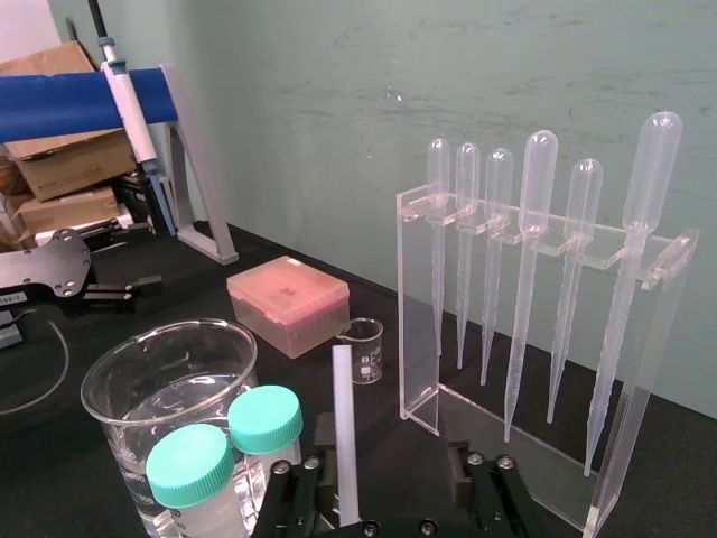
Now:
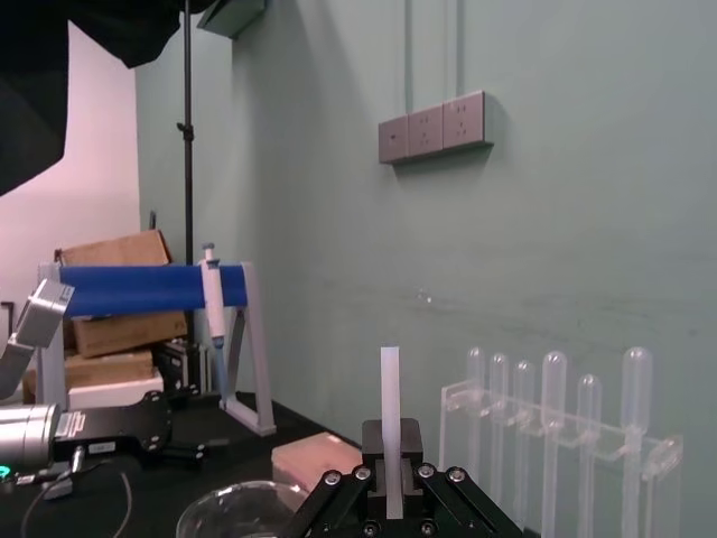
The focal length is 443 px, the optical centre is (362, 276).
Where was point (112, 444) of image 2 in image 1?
[21, 294]
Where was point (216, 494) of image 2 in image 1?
[138, 340]
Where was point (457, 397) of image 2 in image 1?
[416, 204]
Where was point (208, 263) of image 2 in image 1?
[112, 67]
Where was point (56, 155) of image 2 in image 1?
out of view
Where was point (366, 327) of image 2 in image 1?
[332, 138]
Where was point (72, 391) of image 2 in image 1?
[37, 236]
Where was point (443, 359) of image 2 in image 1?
[416, 166]
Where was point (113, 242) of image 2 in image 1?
[25, 61]
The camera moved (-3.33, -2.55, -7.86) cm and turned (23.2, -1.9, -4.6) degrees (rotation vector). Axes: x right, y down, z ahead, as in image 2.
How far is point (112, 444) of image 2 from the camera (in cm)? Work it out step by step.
In image 1: (21, 294)
Lens distortion: small
Without the rotation = (21, 294) rotated by (-23.2, 1.9, 4.6) degrees = (7, 454)
Disparity in x = 7 - 112 = -105 px
Pixels from centre = 7 - 362 = -355 px
Depth = (focal length × move right - pixels from centre × move ahead) / disparity = (443 × (-3.33) - (-355) × (-7.86)) / (-105) = (-1475.19 - 2790.3) / (-105) = -4265.49 / (-105) = 40.6 cm
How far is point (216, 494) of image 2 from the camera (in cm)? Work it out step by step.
In image 1: (138, 340)
Lens distortion: small
Without the rotation = (138, 340) rotated by (-23.2, 1.9, 4.6) degrees = (112, 521)
Disparity in x = 112 - 216 = -104 px
Pixels from centre = 112 - 362 = -250 px
Depth = (focal length × move right - pixels from centre × move ahead) / disparity = (443 × (-3.33) - (-250) × (-7.86)) / (-104) = (-1475.19 - 1965) / (-104) = -3440.19 / (-104) = 33.1 cm
